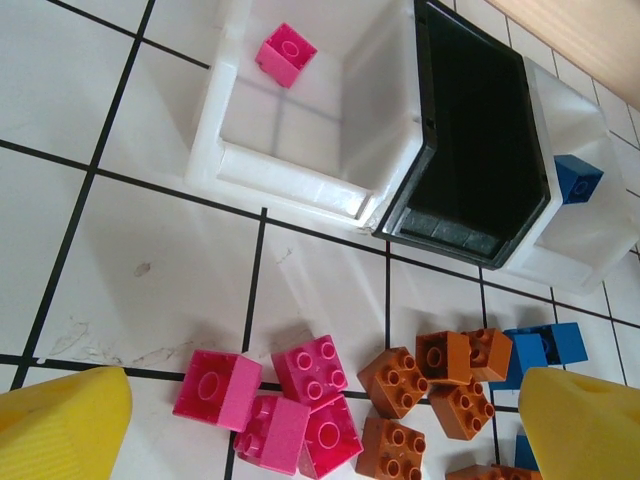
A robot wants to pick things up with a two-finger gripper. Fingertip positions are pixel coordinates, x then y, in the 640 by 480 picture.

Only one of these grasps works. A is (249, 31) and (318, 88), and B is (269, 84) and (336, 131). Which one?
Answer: A

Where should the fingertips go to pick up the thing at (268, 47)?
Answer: [[250, 40], [309, 88]]

